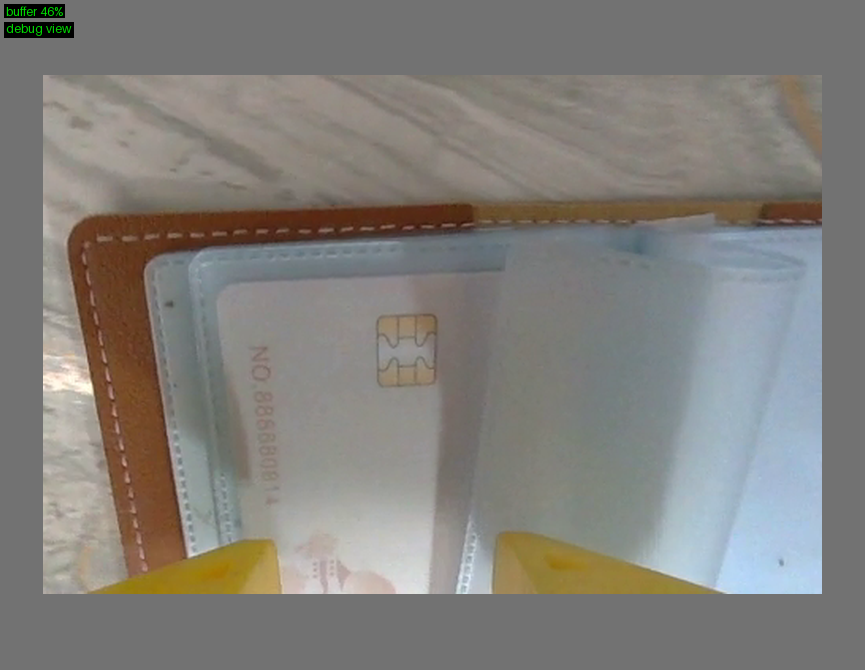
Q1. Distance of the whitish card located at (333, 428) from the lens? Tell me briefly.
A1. Its depth is about 9.6cm.

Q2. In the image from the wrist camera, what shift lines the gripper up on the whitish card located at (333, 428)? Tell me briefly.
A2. You'd go 0.8cm left and 1.7cm up.

